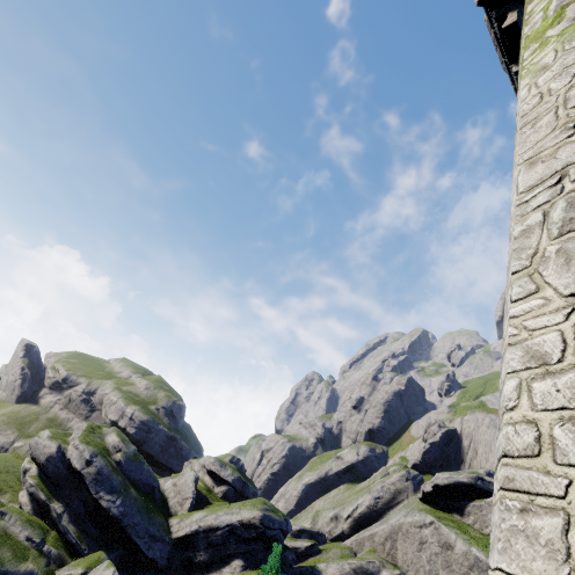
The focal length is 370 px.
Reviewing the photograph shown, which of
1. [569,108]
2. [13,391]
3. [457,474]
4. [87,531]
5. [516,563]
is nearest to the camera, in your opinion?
[516,563]

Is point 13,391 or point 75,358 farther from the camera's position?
point 75,358

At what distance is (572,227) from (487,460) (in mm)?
71332

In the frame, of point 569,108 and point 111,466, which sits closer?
point 569,108

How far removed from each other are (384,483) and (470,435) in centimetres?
2115

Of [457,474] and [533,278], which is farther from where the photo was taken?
[457,474]

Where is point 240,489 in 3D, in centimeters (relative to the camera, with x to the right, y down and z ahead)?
(-608, 2580, 4567)

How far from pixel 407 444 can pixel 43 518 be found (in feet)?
213

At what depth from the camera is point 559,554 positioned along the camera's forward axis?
1.84 m

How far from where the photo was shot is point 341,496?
179 ft

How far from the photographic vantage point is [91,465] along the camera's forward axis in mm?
35075

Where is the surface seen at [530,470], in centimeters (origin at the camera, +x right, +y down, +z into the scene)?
(142, 108, 218)

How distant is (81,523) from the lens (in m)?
34.5

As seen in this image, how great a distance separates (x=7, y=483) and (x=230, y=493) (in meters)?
24.6

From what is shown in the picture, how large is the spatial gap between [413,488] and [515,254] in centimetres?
6155

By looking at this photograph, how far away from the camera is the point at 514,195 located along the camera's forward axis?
3829 millimetres

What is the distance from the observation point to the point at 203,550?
34.4 metres

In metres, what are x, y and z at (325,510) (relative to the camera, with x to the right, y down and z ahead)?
(5.14, 31.40, 50.66)

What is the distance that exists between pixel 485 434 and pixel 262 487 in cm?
4259

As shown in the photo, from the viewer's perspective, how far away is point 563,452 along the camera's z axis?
2.07 metres

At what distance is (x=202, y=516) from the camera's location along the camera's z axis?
118 ft

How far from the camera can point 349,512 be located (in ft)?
163

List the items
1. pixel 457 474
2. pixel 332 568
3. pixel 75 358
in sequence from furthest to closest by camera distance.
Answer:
pixel 75 358 → pixel 457 474 → pixel 332 568
